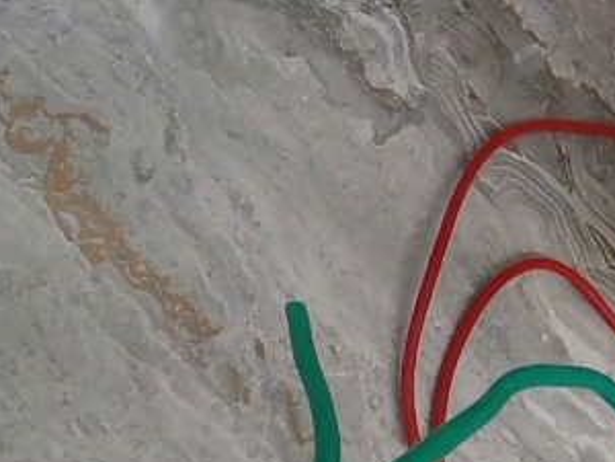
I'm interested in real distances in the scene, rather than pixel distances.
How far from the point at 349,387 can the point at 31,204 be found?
8.3 centimetres

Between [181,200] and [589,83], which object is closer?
[181,200]

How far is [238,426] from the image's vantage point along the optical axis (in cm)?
17.4

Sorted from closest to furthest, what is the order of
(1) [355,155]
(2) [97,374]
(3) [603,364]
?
(2) [97,374]
(1) [355,155]
(3) [603,364]

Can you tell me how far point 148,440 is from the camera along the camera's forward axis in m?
0.163

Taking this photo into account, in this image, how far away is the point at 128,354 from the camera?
0.165 m

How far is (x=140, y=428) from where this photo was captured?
0.163 m

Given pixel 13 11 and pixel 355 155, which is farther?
pixel 355 155

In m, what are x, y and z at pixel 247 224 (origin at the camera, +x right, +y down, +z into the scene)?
(-0.014, -0.001, 0.184)

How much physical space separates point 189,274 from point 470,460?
3.48 inches

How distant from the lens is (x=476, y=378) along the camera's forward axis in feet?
0.685

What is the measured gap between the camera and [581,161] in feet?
0.799

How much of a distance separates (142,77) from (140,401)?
7.0cm

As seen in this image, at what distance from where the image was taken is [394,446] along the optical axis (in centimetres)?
19.3

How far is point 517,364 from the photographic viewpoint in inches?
8.56

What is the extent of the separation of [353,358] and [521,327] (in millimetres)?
56

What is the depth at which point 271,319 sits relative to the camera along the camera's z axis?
183mm

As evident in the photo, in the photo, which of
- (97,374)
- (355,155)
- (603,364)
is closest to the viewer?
(97,374)

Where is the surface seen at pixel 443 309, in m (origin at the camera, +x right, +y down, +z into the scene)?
(0.035, 0.020, 0.208)

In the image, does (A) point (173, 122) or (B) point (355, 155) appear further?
(B) point (355, 155)

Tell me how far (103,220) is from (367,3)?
93 mm

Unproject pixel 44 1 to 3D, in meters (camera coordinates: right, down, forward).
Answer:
(-0.055, -0.048, 0.170)

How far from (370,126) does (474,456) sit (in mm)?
89
